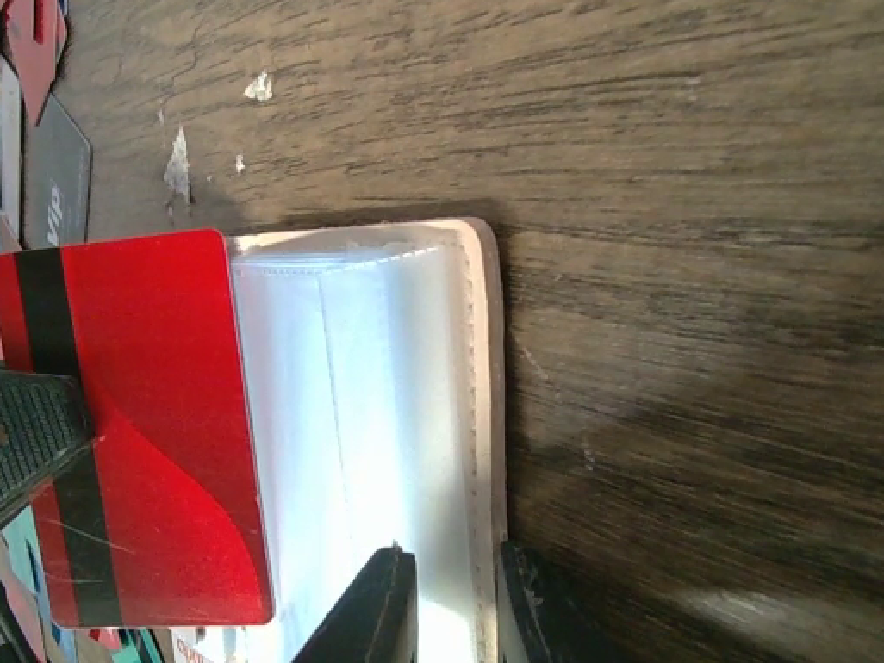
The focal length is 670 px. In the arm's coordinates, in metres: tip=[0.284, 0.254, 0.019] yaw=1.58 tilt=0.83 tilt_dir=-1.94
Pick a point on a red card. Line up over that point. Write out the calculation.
Red card: at (149, 531)
Spot straight below the gripper: (465, 584)
Offset right in the image: about -0.081 m
Offset up in the image: about -0.014 m (measured in the arm's xy plane; from this camera angle, the point appears above the landing spot)
Image right, in the arm's axes = (cos(yaw), sin(yaw)) = (cos(1.58), sin(1.58)) = (-0.009, 1.000)
Image up, in the arm's axes = (-sin(yaw), cos(yaw)) = (-1.000, -0.009)
Move = offset right * image right + offset up * image up = -0.081 * (-0.009, 1.000) + (-0.014) * (-1.000, -0.009) = (0.015, -0.081) m
Goal = tip + move = (0.284, 0.254) + (0.015, -0.081) = (0.299, 0.173) m
Distance to move = sqrt(0.015^2 + (-0.081)^2) = 0.082 m
Already lined up (within 0.02 m)? 0.082 >= 0.02, so no
